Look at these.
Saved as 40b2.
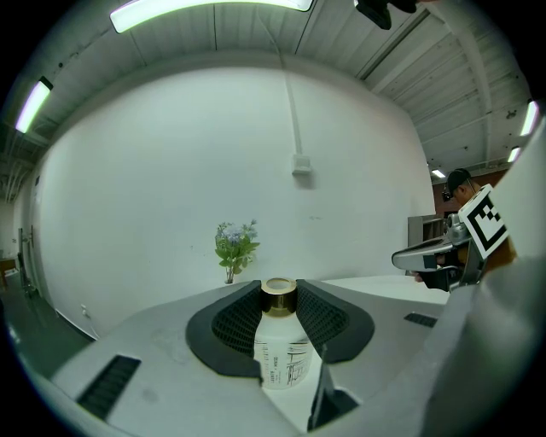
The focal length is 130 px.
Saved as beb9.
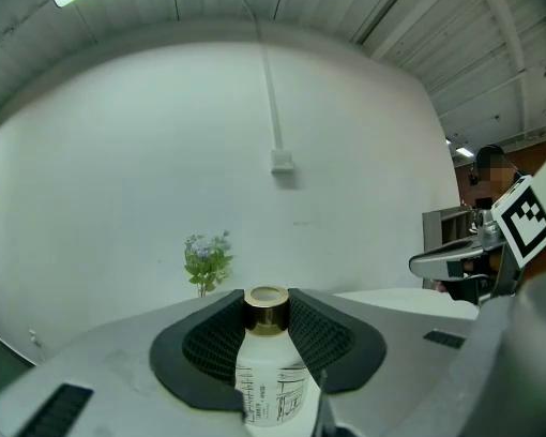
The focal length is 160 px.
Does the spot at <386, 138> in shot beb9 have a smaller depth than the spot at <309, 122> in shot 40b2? nope
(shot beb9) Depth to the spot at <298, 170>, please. 26.5 inches
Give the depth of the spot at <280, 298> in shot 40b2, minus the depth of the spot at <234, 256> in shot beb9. -19.9 inches
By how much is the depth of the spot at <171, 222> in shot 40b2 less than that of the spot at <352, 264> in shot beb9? 9.5 inches
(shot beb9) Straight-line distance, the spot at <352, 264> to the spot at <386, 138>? 31.5 inches
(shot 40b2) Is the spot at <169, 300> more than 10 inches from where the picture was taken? yep
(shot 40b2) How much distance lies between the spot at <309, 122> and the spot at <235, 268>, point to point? 32.4 inches
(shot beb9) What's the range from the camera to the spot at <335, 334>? 2.6 inches
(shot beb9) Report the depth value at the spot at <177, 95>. 21.8 inches
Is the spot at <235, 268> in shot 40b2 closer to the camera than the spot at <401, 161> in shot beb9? yep
